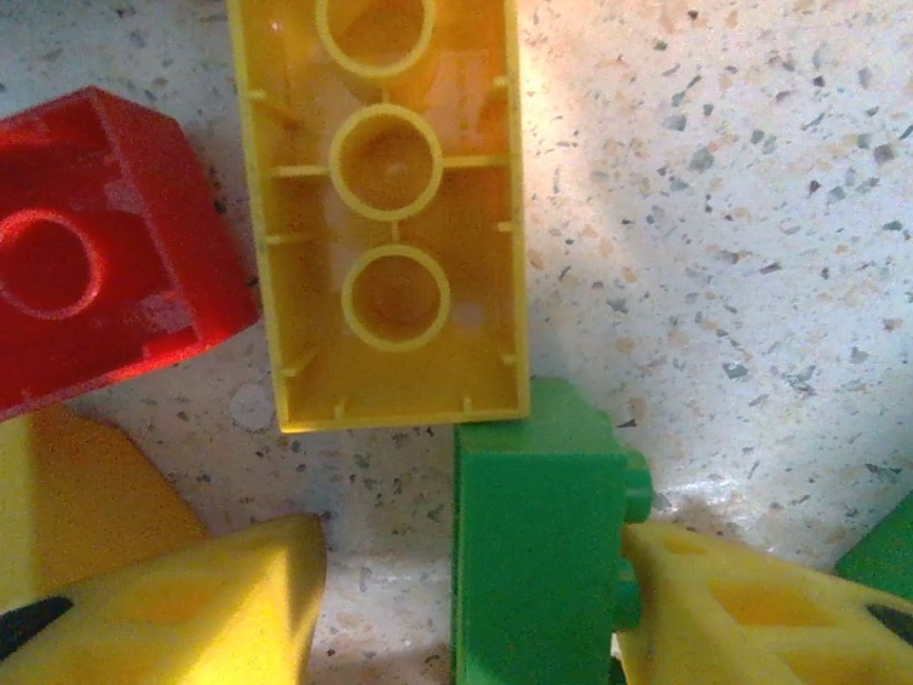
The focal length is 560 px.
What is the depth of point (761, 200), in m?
0.088
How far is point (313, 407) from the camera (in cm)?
7.3
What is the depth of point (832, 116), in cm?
8.6
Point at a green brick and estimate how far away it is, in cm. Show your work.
Location: (549, 485)
Opposite edges: (455, 531), (619, 533)
Size in the image = √((619 - 455)² + (533 - 531)²) = 164 px
Physical size ≈ 1.9 cm
Distance from the camera = focal length × physical size / size in the image = 560 × 1.9 / 164 = 6.5 cm
